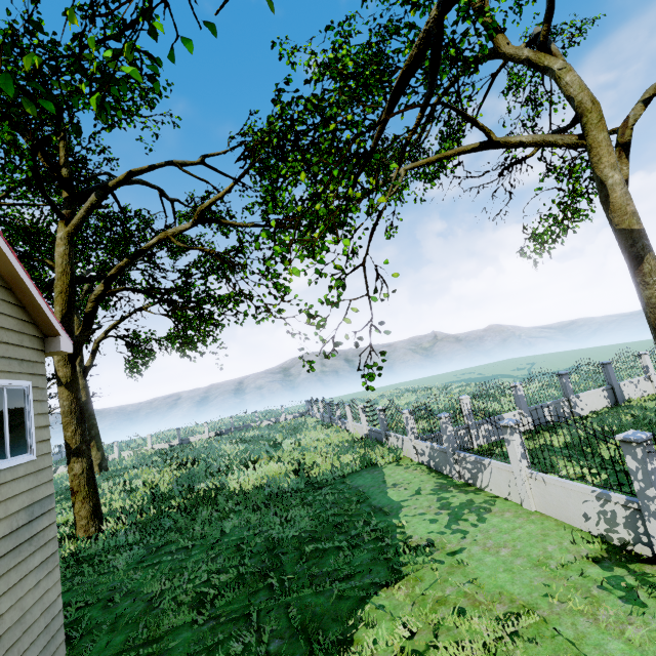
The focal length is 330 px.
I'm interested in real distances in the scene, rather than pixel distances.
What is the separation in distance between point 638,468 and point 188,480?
19.8 metres

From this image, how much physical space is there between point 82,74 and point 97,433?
1325 inches

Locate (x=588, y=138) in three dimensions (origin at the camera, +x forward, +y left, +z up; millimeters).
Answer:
(13336, -10606, 7689)

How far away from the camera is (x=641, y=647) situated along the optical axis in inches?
180

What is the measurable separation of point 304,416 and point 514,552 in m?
36.1

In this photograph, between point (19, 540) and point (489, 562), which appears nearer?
point (19, 540)

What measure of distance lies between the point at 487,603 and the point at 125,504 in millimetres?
17558

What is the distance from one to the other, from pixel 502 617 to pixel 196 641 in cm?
569

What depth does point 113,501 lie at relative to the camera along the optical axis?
1750cm

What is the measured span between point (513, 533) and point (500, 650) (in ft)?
11.3

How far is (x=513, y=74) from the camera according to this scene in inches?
1046

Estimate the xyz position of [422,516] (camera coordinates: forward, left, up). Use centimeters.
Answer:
(964, -279, -553)

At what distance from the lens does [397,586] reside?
663 centimetres

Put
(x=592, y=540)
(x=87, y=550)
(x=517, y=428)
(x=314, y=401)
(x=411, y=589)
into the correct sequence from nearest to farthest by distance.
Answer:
(x=411, y=589)
(x=592, y=540)
(x=517, y=428)
(x=87, y=550)
(x=314, y=401)

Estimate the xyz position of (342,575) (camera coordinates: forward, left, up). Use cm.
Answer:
(755, -34, -570)

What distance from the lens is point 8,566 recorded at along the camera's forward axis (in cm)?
490

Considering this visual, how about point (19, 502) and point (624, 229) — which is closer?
point (19, 502)

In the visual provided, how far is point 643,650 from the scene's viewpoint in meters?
4.52

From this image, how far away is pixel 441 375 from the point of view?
77875mm

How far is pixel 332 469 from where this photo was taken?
1492 cm

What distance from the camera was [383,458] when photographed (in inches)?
648

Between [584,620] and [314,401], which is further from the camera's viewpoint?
[314,401]

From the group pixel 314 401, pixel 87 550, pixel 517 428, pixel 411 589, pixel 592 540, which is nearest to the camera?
pixel 411 589
